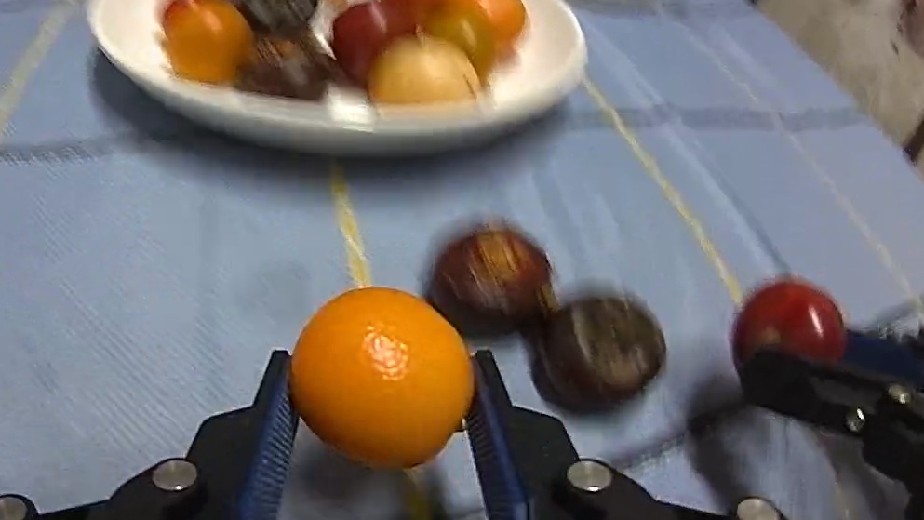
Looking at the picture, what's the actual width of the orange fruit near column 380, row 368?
3.5 cm
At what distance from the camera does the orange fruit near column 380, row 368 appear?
9.9 cm
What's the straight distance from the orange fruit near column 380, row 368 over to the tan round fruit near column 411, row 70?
14.6 cm
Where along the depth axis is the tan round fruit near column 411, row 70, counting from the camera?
21.7 cm
